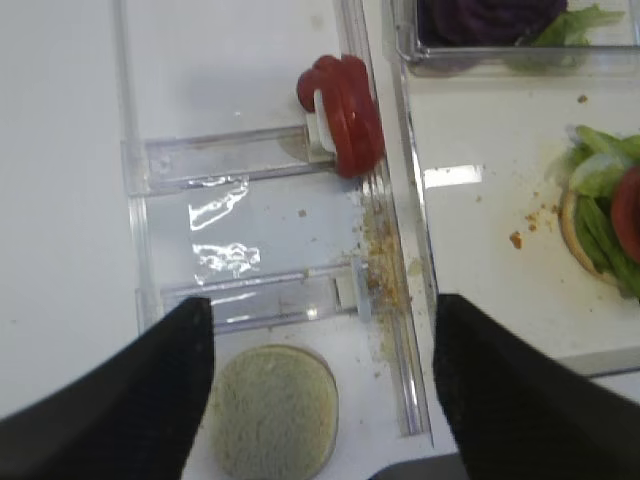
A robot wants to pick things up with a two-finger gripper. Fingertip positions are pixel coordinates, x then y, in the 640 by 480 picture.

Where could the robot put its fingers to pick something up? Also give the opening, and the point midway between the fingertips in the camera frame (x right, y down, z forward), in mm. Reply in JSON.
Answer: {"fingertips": [[290, 133], [386, 110]], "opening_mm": 67, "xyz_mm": [12, -65, 331]}

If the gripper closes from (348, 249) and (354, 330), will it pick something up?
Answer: Yes

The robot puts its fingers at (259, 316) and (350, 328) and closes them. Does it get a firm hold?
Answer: No

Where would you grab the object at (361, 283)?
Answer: [[320, 297], [378, 284]]

